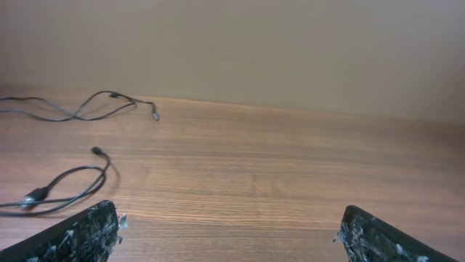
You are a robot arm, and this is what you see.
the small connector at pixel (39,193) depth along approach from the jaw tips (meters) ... 0.160
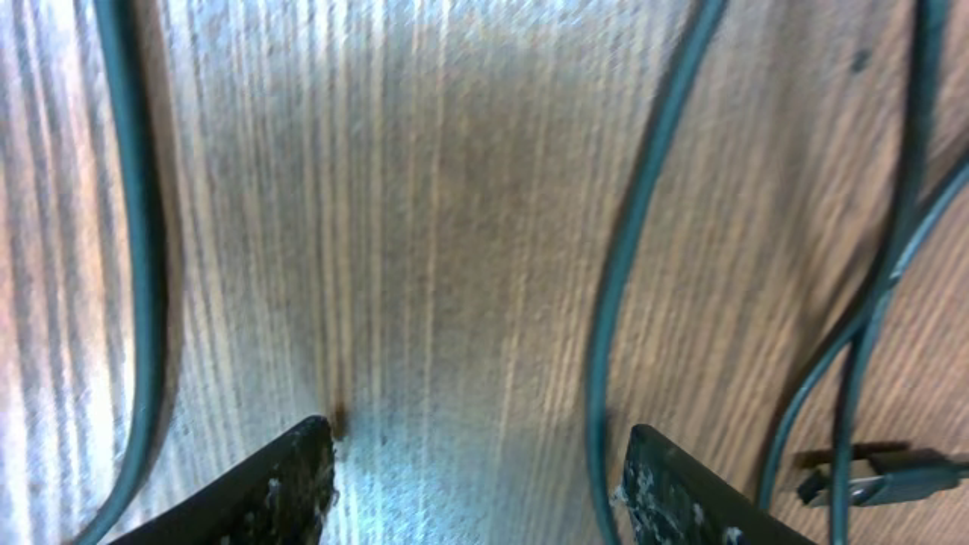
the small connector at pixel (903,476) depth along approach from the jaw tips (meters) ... 0.011
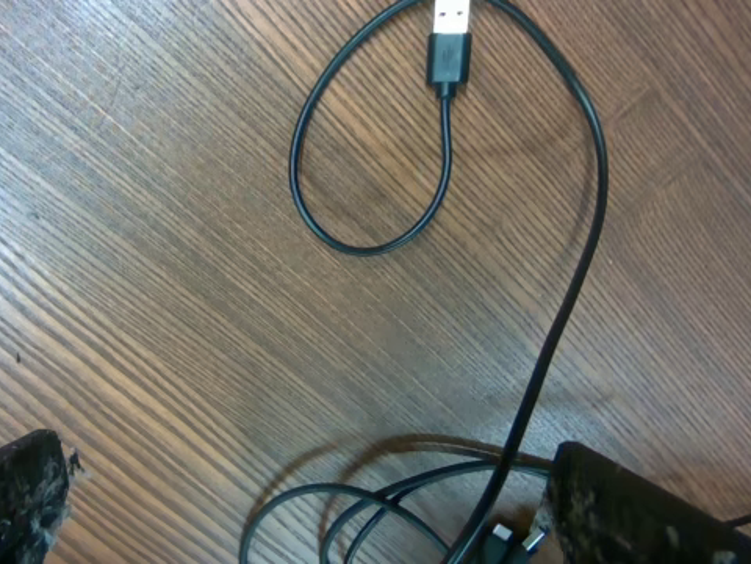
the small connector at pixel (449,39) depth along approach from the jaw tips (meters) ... 0.132
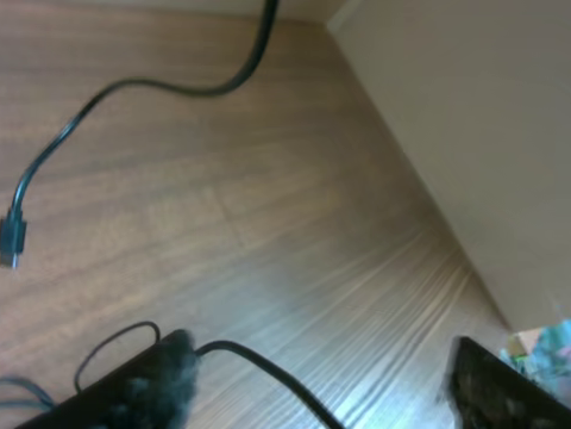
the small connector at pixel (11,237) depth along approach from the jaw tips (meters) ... 0.232
